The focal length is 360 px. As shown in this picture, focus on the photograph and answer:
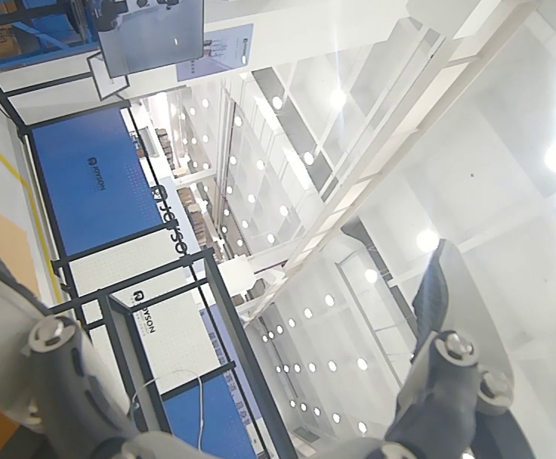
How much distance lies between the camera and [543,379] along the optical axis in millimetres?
4590

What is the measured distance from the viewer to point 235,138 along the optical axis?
6.181 metres

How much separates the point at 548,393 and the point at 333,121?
4.638 metres

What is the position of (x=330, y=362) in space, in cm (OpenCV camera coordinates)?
(92.8, 235.3, 641.9)

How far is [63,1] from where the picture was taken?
224.3 cm

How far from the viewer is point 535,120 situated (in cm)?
431.1

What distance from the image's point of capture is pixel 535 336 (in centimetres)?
461.2

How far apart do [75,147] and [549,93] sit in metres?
5.272

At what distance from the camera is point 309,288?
660.3cm

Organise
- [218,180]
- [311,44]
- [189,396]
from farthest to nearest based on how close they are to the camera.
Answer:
[218,180], [311,44], [189,396]

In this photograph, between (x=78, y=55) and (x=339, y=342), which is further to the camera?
(x=339, y=342)

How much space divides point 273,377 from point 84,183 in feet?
14.590

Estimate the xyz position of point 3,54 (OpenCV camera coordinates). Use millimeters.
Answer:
(-2230, -1428, 2728)

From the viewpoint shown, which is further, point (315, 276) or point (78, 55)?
point (315, 276)

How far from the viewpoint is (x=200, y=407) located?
8.933 feet

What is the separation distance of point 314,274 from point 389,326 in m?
1.543

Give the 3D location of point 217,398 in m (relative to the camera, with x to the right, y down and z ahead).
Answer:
(-0.506, 1.402, 2.967)

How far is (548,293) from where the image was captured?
14.547ft

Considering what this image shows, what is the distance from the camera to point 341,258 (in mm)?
6332

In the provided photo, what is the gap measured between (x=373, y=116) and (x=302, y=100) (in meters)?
1.088

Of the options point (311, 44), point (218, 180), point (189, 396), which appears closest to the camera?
point (189, 396)

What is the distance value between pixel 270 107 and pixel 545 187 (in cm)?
389.6

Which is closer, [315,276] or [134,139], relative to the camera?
[134,139]
